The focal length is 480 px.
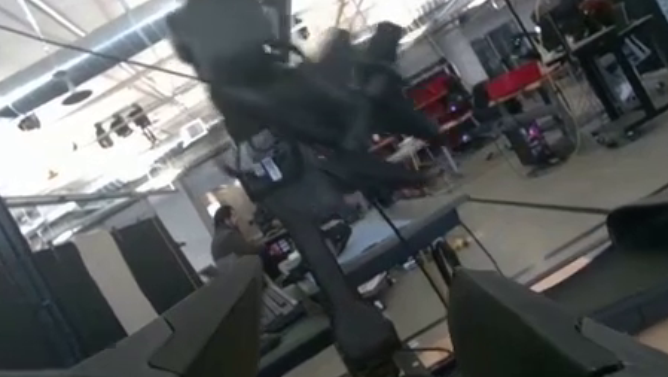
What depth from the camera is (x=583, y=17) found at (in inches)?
187.34

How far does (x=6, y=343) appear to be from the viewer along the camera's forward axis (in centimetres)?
278.4

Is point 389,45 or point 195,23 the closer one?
point 195,23

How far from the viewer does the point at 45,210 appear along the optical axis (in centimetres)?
414.9

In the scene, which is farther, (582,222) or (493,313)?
(582,222)

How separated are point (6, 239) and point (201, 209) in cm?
404.4

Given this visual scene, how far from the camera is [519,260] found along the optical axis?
3224 millimetres

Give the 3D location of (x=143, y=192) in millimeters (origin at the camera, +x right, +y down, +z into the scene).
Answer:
(-1808, 42, 4472)

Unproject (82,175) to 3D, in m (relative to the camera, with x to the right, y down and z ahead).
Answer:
(-2.324, -0.124, 4.313)

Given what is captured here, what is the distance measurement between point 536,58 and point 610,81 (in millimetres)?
725

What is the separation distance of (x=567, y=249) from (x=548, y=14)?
270.1 centimetres

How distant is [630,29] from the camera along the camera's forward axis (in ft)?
16.043

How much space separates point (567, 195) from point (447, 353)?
3.523m

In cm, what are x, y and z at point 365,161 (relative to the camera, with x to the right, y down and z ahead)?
(2.5, -2.2, 39.4)

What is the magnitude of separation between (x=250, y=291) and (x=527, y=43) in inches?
225.72

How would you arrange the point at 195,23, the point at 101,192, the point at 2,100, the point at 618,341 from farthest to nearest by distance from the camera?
the point at 101,192
the point at 2,100
the point at 195,23
the point at 618,341

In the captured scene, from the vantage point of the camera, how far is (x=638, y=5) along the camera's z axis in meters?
5.123

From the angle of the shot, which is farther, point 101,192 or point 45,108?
point 101,192

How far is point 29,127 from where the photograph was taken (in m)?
3.595

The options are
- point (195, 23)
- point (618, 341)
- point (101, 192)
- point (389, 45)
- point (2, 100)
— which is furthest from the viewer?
point (101, 192)

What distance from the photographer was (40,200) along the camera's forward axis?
162.61 inches

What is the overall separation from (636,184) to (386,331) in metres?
3.441

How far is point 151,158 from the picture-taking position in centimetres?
446.9
